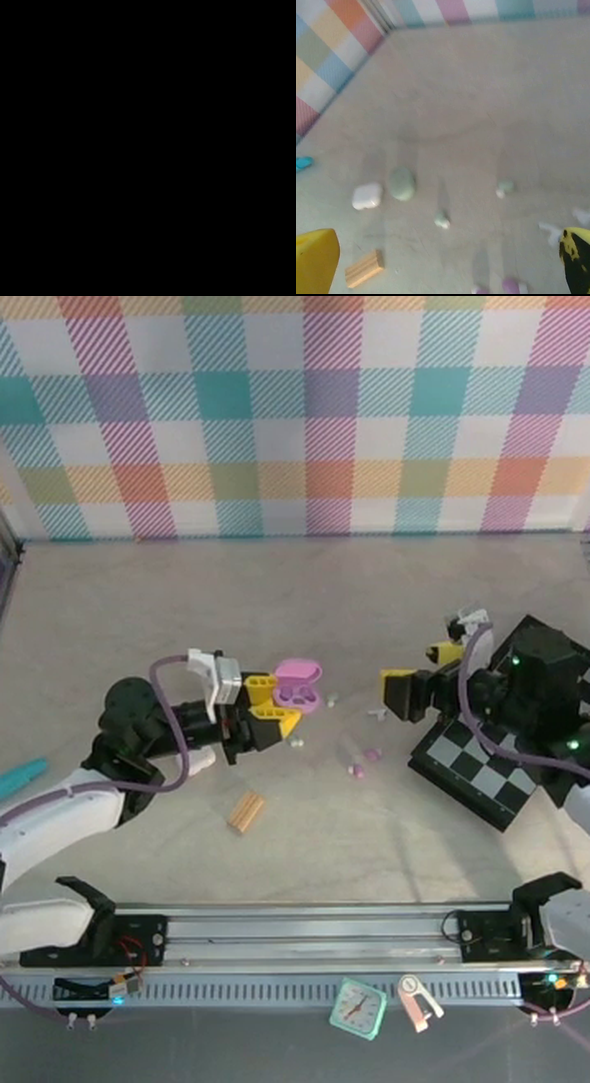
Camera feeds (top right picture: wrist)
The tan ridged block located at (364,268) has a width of 3.1 cm.
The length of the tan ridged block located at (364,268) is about 6.4 cm.
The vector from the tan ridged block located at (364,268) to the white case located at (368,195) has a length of 11.7 cm.
